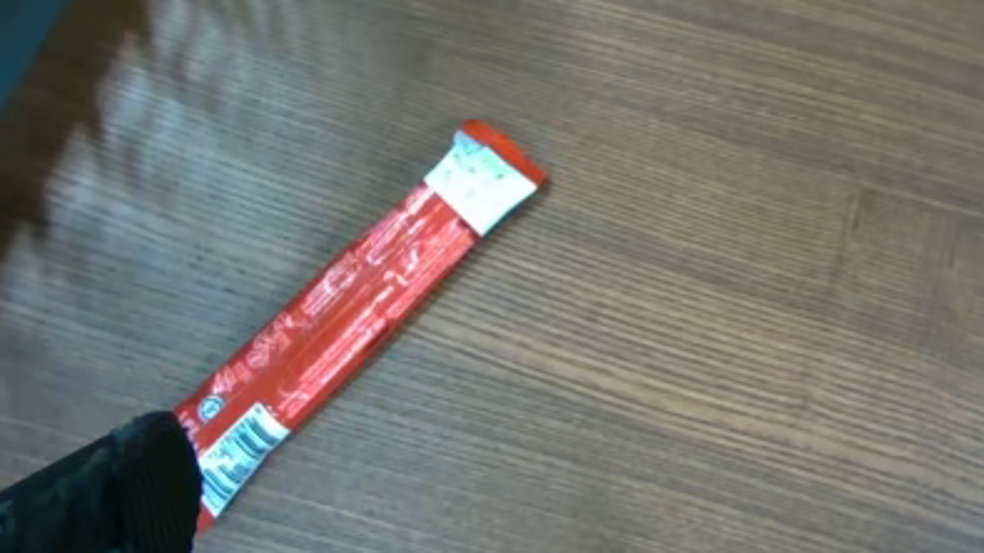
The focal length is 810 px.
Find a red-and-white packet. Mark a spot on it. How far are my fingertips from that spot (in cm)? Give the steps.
Where the fingertips would meet: pixel (596, 457), depth: about 9.5 cm
Red-and-white packet: pixel (280, 379), depth: about 24.6 cm
Ahead = object depth - fingertip depth = 24.6 - 9.5 = 15.1 cm
Right of the fingertips: about -9.8 cm
Down from the fingertips: about 3.0 cm
Total distance = sqrt(ahead^2 + right^2 + down^2) = sqrt(15.1^2 + (-9.8)^2 + 3.0^2) = 18.2 cm
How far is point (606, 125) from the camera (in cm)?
28.9
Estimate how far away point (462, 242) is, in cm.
26.0
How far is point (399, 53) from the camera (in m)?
0.290
